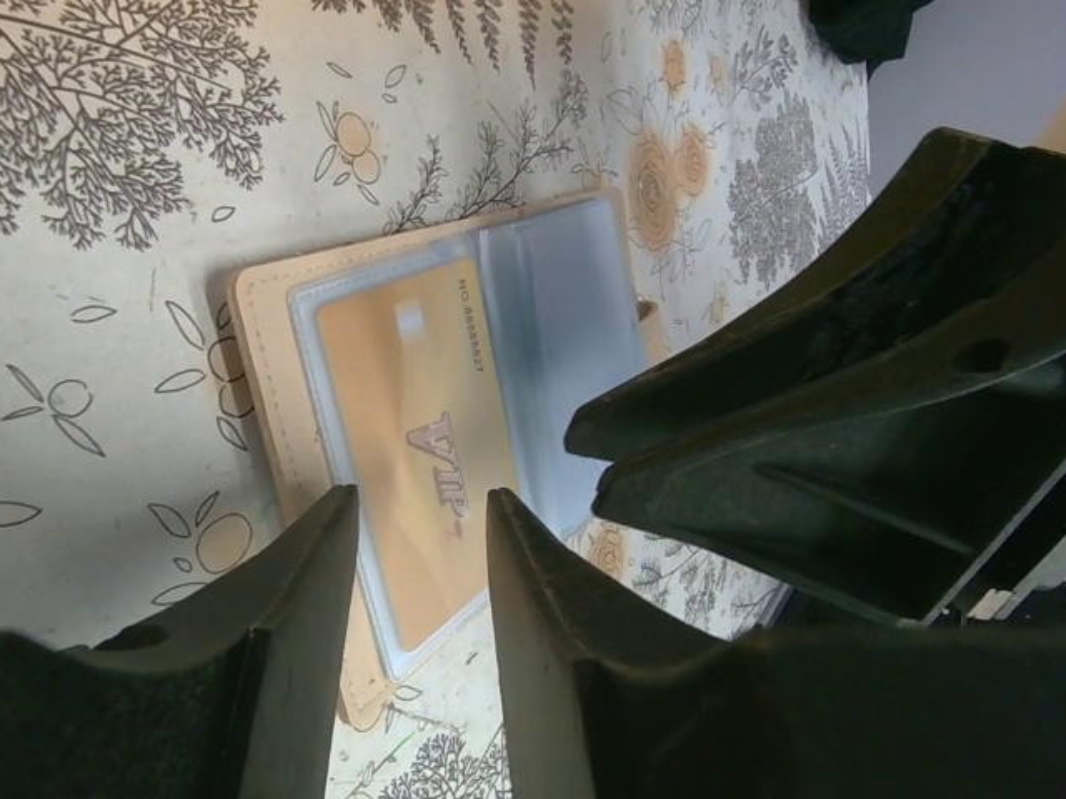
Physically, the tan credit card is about 85 mm in length.
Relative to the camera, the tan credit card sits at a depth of 168 mm.
